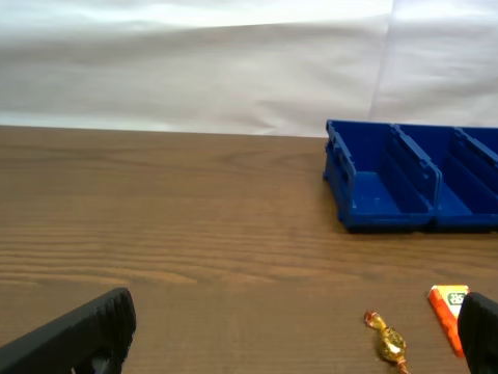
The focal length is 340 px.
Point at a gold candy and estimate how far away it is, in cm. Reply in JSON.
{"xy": [392, 347], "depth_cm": 26.1}
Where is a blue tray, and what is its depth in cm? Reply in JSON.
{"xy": [415, 176], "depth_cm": 39.9}
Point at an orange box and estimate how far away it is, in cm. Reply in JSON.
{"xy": [445, 295], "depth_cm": 30.5}
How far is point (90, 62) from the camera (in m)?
0.523
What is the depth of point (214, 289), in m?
0.308
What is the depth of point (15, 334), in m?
0.257
